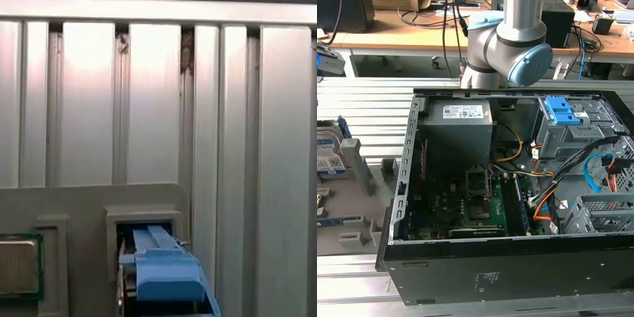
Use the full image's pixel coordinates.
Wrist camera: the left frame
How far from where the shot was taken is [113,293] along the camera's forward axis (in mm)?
261

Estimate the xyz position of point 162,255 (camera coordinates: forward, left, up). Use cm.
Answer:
(12.8, -0.1, -2.8)

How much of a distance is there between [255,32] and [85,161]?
0.432 ft

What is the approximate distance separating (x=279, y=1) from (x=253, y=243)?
15.0 cm

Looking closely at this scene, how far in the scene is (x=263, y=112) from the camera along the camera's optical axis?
11.17 inches

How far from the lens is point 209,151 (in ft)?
0.92

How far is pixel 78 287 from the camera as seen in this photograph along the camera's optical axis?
0.26 m

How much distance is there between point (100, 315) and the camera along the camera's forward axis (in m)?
0.26

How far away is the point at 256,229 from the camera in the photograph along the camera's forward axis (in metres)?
0.28

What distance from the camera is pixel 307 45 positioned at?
0.29 metres

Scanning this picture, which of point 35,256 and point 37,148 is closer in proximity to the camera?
point 35,256

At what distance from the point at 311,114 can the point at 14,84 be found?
18.3cm

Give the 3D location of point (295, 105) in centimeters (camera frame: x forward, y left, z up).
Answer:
(28.6, -8.4, 3.2)

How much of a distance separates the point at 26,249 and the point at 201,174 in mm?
112

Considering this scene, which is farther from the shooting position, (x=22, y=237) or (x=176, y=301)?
(x=22, y=237)

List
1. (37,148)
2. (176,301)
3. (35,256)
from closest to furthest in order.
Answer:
(176,301) < (35,256) < (37,148)

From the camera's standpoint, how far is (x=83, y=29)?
277mm
